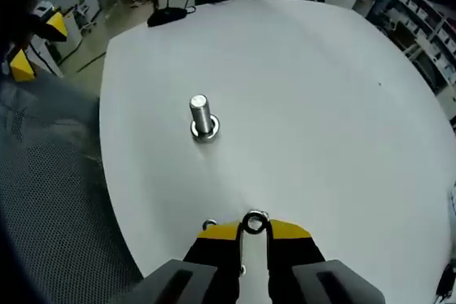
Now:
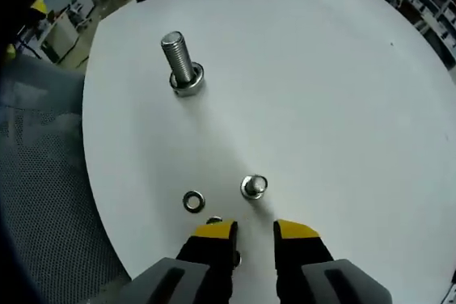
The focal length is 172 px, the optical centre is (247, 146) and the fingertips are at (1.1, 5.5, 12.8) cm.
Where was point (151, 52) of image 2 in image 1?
[165, 85]
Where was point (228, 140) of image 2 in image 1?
[238, 183]
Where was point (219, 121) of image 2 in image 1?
[231, 167]
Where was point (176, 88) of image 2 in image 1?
[196, 136]
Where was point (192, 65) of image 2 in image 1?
[210, 118]
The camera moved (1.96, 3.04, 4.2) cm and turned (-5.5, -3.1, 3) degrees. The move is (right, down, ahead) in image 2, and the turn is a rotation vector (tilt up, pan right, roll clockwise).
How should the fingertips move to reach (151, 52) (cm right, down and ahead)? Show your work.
Same point in image 1: (165, 85)
Lens distortion: too large to triangulate
Estimated depth ≈ 18.5 cm
Right of the camera ≈ -13.3 cm
Down from the camera ≈ -13.1 cm
Offset = (right, down, depth) - fingertips = (-13.3, -13.1, 18.5) - (1.1, 5.5, 12.8) = (-14.4, -18.6, 5.7) cm
If I closed now, would that point be between the fingertips? no
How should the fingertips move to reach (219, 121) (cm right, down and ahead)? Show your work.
Same point in image 1: (231, 167)
Lens distortion: small
With the camera's turn undone = (231, 167) rotated by (5.5, 3.1, -3) degrees = (241, 151)
Shift in y = 151 - 121 = 30 px
Pixels from centre = 151 - 146 = 5 px
Depth = (focal length · move down - pixels from centre · move ahead) / shift = (172 · 3.04 - 5 · 4.2) / 30 = (522.88 - 21) / 30 = 501.88 / 30 = 16.7 cm
Right of the camera = (x - centre x) · depth / focal length = (219 - 247) · 16.7 / 172 = -2.7 cm
Down from the camera = (y - centre y) · depth / focal length = (121 - 146) · 16.7 / 172 = -2.4 cm
Offset = (right, down, depth) - fingertips = (-2.7, -2.4, 16.7) - (1.1, 5.5, 12.8) = (-3.8, -7.9, 3.9) cm
If I closed now, would that point be between the fingertips? no
